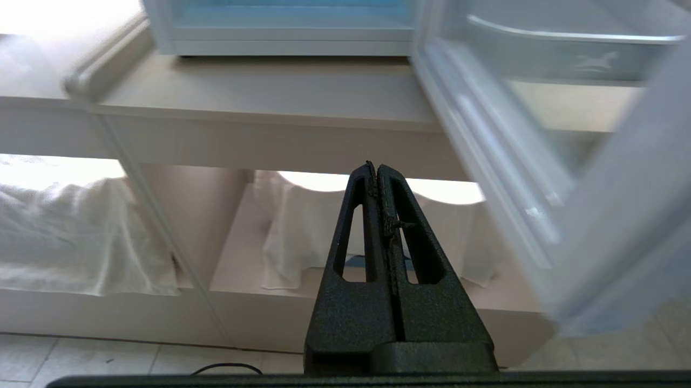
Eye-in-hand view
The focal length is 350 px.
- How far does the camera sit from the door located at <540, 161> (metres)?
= 0.279
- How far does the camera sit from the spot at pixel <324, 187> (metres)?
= 0.696
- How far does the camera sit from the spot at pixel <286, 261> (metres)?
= 0.796
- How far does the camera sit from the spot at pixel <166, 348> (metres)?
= 1.095
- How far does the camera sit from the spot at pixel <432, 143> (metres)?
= 0.443
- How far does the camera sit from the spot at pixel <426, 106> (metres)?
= 0.439
